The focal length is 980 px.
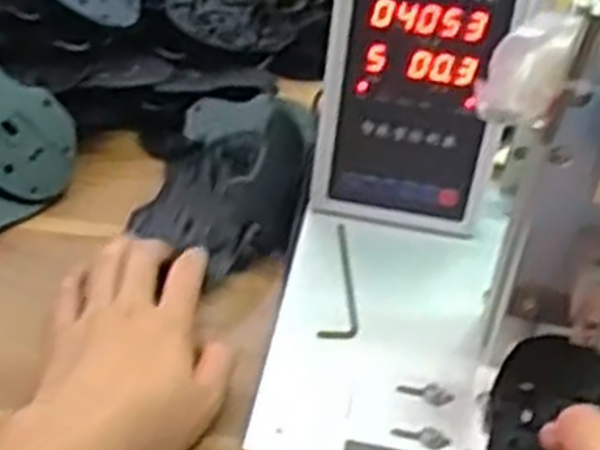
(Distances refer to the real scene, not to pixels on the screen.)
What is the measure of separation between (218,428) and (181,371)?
4.3cm

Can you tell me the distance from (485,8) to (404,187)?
0.418ft

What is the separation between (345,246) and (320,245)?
0.016 metres

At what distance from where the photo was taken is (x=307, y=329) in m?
0.559

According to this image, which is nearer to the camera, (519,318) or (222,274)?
(519,318)

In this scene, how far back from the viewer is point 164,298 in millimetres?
545

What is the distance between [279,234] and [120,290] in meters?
0.133

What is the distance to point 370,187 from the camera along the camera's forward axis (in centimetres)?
63.1

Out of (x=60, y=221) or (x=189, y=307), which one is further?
(x=60, y=221)

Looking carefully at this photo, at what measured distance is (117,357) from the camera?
1.623ft

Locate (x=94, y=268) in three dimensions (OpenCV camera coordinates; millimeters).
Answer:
(-119, 25, 563)

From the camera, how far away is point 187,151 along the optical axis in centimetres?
66.4

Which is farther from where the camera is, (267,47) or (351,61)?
(267,47)

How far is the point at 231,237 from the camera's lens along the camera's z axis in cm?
62.3

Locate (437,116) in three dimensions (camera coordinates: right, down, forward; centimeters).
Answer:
(8.2, -6.6, 59.7)

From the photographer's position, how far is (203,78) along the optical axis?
766mm

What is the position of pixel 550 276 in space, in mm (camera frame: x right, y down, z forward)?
(120, 25, 477)

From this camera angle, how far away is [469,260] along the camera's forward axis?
2.006ft

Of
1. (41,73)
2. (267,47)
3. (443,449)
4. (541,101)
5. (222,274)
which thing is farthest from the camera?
(267,47)

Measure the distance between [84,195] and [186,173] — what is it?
7.6 cm

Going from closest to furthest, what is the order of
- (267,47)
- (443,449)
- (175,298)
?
1. (443,449)
2. (175,298)
3. (267,47)

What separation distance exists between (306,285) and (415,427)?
12.8 centimetres

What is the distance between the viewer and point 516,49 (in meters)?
0.413
